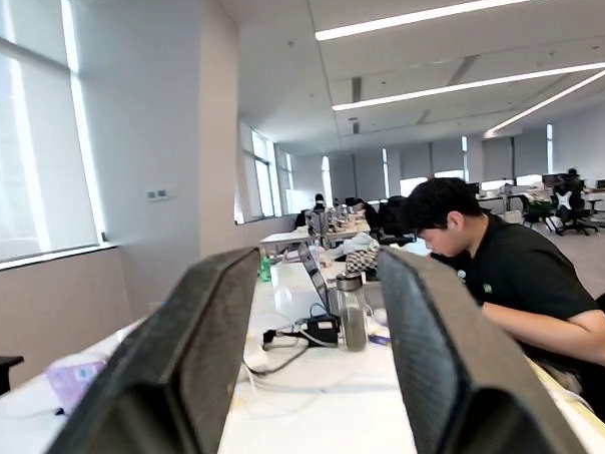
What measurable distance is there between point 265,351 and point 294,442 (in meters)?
0.30

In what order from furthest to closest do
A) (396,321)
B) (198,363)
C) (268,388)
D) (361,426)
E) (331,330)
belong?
1. (331,330)
2. (268,388)
3. (361,426)
4. (396,321)
5. (198,363)

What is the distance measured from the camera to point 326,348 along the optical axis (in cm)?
73.4

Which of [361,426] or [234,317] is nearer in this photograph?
[234,317]

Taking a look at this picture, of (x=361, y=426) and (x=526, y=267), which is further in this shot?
(x=526, y=267)

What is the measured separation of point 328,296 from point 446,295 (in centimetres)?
84.3

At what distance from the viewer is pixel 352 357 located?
0.67m

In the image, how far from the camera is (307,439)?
1.483ft

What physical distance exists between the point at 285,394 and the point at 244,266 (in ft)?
1.90

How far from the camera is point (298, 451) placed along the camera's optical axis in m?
0.43

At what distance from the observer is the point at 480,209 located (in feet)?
3.02

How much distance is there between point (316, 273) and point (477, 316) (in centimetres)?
88.1

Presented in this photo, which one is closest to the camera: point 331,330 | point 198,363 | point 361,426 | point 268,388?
point 198,363

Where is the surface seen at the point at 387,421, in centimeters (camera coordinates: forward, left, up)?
(46.8, -13.6, -31.2)

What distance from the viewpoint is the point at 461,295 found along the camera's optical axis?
0.212 feet

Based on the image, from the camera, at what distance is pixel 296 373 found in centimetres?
63.6

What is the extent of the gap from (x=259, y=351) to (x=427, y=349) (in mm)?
714

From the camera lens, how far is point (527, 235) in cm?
82.5

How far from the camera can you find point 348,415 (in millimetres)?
494

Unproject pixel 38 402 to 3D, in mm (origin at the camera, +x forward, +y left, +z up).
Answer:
(654, 577, -384)

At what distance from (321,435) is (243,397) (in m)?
0.19

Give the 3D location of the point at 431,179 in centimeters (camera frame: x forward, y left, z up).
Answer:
(94.1, -39.8, 14.5)

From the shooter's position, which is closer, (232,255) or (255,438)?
(232,255)
